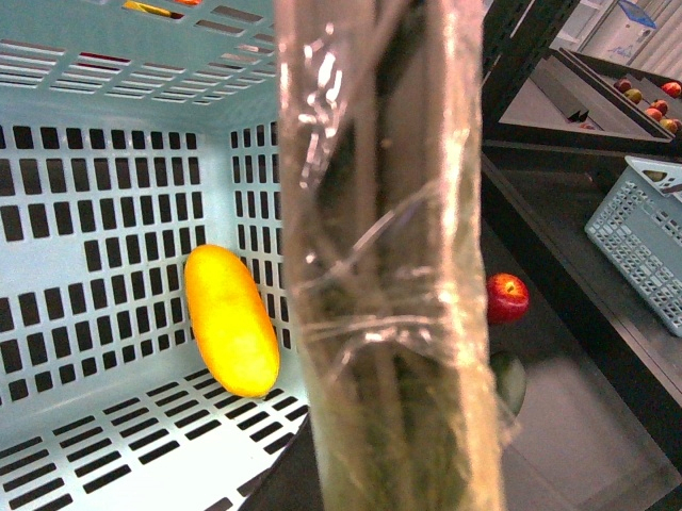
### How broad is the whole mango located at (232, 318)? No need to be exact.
2 inches

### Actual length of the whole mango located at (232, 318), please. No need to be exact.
5 inches

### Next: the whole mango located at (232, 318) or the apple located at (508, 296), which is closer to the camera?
the whole mango

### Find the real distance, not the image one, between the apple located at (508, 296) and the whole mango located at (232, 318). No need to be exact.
20 inches

